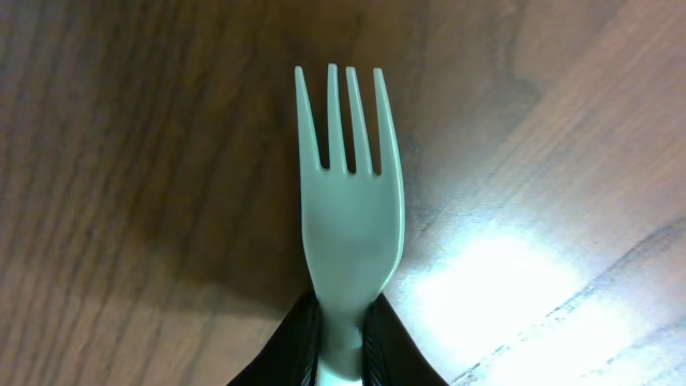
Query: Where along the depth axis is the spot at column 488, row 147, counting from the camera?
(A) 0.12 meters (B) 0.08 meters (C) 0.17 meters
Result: (B) 0.08 meters
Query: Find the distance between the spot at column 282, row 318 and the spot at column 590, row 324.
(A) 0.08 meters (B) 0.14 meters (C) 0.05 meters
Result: (A) 0.08 meters
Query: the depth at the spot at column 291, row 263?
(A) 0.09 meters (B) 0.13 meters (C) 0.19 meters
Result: (A) 0.09 meters
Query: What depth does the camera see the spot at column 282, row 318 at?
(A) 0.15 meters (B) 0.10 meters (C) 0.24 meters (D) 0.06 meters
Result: (B) 0.10 meters
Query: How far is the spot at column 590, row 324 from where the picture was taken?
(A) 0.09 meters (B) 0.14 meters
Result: (A) 0.09 meters
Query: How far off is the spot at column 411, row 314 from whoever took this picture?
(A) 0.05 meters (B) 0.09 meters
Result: (B) 0.09 meters
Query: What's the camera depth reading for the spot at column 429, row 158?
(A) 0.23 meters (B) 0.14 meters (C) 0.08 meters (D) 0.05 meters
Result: (C) 0.08 meters
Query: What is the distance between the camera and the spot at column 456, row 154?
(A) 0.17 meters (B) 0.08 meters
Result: (B) 0.08 meters
